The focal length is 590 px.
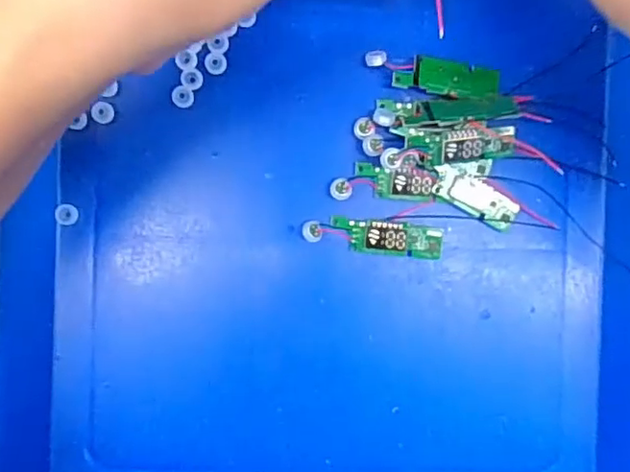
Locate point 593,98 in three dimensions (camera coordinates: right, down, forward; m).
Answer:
(0.109, -0.054, 0.230)

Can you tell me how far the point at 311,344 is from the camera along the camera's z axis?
0.226m

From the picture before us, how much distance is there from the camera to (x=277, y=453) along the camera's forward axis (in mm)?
225

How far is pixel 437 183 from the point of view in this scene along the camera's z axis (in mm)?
221

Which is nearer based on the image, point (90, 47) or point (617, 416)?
point (90, 47)

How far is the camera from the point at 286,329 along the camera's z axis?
0.737ft

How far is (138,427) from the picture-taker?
222mm

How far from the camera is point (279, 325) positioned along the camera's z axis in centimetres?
22.4

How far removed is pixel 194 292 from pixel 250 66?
0.088m

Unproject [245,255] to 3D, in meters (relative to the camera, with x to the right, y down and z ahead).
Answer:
(-0.026, 0.007, 0.222)

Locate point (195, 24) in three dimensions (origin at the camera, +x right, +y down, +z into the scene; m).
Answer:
(-0.028, -0.050, 0.139)

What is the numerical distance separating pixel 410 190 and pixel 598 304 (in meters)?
0.088

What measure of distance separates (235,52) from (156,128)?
0.136 feet

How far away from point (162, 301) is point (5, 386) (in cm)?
6.0

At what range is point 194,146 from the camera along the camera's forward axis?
0.222 metres

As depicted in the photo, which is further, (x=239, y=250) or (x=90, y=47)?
(x=239, y=250)

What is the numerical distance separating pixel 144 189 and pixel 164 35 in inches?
3.74

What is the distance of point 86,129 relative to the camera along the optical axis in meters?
0.220

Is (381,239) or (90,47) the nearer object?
(90,47)

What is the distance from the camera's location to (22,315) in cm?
20.6

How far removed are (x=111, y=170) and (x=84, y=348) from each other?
6.8 centimetres
